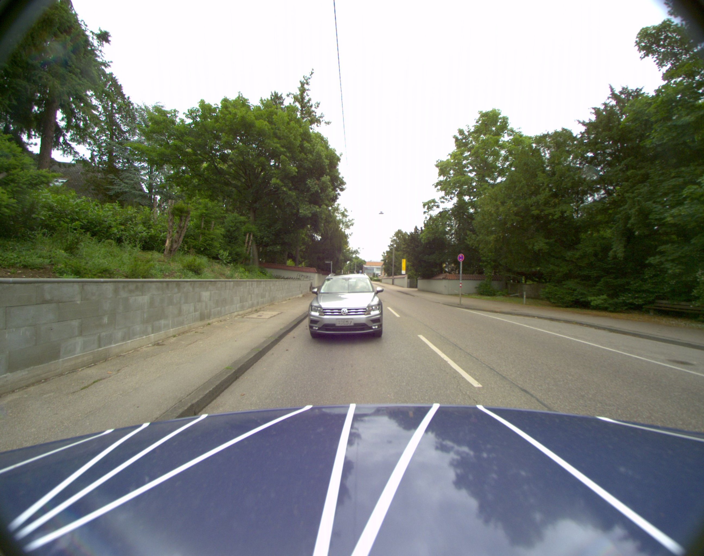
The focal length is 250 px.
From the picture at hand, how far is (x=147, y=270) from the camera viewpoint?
6120 mm

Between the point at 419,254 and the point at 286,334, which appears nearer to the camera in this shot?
the point at 286,334

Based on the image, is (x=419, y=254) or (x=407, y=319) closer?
(x=407, y=319)

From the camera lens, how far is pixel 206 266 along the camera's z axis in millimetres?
10369

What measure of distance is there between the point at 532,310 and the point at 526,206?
5.42 metres

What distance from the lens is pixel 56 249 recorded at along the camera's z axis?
573cm

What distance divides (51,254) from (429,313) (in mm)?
11575

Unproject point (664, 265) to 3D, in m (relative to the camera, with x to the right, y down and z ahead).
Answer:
(11.01, -0.53, 8.76)

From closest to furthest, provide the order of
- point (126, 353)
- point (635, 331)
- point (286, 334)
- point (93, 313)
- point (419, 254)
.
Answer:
point (93, 313)
point (126, 353)
point (286, 334)
point (635, 331)
point (419, 254)

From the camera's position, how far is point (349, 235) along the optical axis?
38695 millimetres

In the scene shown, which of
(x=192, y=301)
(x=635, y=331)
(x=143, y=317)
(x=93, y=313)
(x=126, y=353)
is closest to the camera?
(x=93, y=313)

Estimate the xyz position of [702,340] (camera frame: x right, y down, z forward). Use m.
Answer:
(9.78, 1.66, 6.93)

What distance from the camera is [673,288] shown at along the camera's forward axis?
10.1m

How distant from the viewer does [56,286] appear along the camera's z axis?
4.27 m

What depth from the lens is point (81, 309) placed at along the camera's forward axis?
354 centimetres

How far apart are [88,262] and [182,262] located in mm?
3771

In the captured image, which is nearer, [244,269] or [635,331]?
[635,331]

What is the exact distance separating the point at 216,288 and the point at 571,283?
54.6ft

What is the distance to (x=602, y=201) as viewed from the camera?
36.6ft

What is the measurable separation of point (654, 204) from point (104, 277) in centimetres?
1687

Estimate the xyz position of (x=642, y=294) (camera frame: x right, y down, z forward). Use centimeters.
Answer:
(1278, 62, 1092)

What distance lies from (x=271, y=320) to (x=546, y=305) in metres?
16.3

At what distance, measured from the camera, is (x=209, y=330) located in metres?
6.61
